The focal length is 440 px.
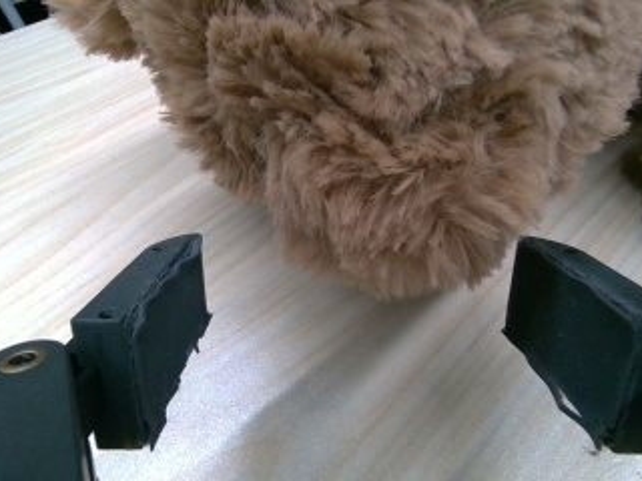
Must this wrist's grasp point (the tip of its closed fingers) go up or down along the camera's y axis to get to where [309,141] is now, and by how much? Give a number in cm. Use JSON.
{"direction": "up", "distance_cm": 2.6}

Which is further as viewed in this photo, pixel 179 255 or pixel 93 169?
pixel 93 169

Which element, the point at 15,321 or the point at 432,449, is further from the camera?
the point at 15,321

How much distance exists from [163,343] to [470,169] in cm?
6.2

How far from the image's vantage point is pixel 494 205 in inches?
3.05

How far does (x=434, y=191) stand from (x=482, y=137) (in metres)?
0.013

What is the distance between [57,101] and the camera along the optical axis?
0.244 m

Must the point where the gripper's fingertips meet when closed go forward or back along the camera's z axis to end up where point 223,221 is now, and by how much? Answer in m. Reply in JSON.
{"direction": "forward", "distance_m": 0.056}

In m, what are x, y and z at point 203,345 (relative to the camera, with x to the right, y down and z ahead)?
(-0.037, 0.033, 0.136)

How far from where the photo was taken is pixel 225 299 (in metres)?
0.146

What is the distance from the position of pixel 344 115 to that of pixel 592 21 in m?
0.044

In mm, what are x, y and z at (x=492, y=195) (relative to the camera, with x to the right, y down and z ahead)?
(31, -8, 78)

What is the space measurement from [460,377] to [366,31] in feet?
0.313

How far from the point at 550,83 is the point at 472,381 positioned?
0.082 metres

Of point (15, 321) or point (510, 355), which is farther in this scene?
point (15, 321)

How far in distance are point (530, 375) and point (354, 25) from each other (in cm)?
10.4

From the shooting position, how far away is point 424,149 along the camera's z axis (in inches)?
3.01

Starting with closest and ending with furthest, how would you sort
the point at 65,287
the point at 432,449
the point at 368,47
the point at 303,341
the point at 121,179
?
the point at 368,47 < the point at 432,449 < the point at 303,341 < the point at 65,287 < the point at 121,179

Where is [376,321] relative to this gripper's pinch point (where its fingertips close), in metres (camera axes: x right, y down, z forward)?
(0.008, 0.018, 0.023)

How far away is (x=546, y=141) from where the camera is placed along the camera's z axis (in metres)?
0.078

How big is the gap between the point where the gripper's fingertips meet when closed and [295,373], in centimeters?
3.8

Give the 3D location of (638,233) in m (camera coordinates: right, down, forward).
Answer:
(0.110, -0.002, 0.150)

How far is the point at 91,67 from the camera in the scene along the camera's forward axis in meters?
0.269

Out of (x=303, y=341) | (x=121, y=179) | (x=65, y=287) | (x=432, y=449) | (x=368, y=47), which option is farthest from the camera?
(x=121, y=179)

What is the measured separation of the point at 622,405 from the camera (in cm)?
6.8

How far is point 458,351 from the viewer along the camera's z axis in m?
0.128

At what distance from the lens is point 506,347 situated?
12.7 cm
